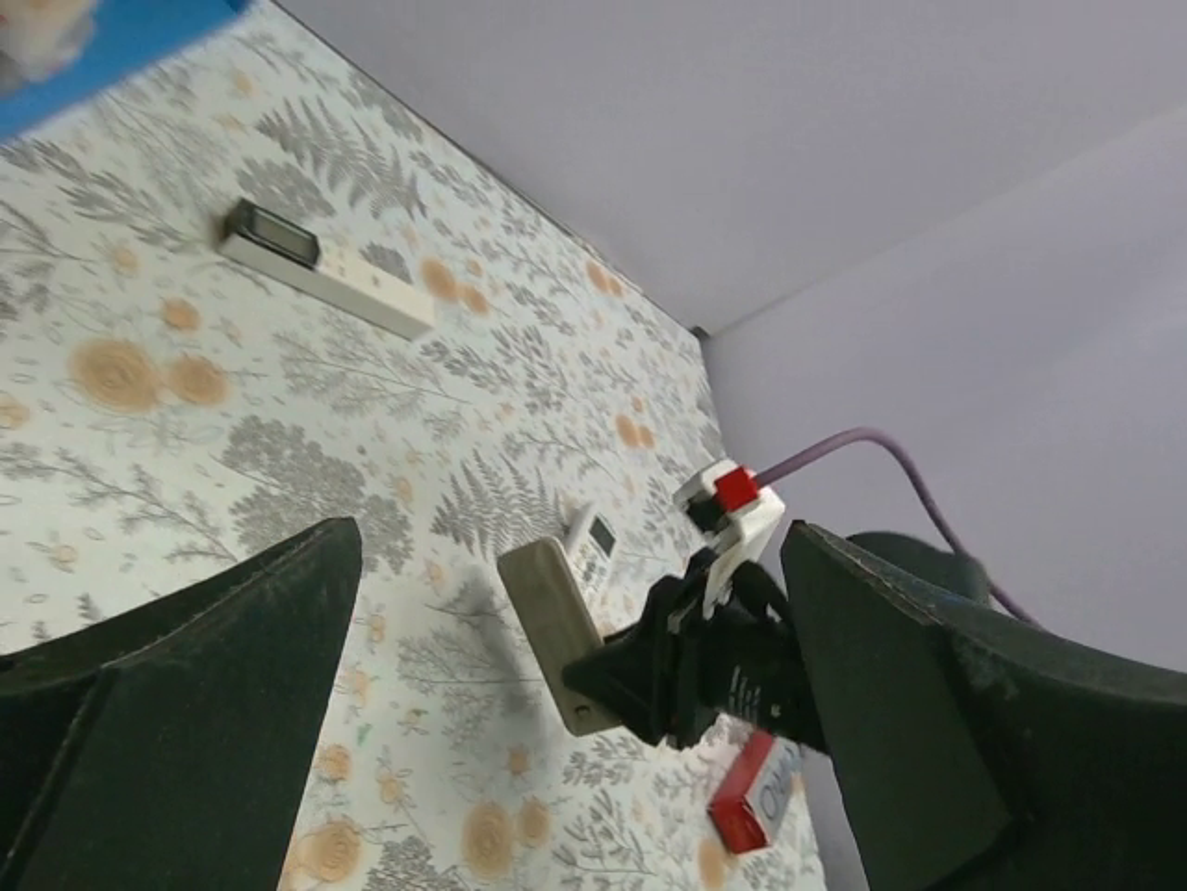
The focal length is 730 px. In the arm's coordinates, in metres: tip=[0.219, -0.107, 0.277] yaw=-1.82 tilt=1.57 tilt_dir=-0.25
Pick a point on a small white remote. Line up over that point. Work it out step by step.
Small white remote: at (590, 539)
Where the gripper would land: (38, 763)
Error right in the image ≈ 0.303 m
Error up in the image ≈ 0.242 m
Image right, in the arm's axes = (cos(yaw), sin(yaw)) = (cos(-1.82), sin(-1.82)) = (-0.247, -0.969)
Image up, in the arm's axes = (-sin(yaw), cos(yaw)) = (0.969, -0.247)
Move = error right * image right + error up * image up = 0.303 * (-0.247, -0.969) + 0.242 * (0.969, -0.247) = (0.160, -0.353) m
New position = tip + move = (0.219, -0.107) + (0.160, -0.353) = (0.379, -0.460) m
Distance to move = sqrt(0.160^2 + (-0.353)^2) = 0.388 m
Lined up to begin with (within 0.02 m)? 0.388 >= 0.02, so no
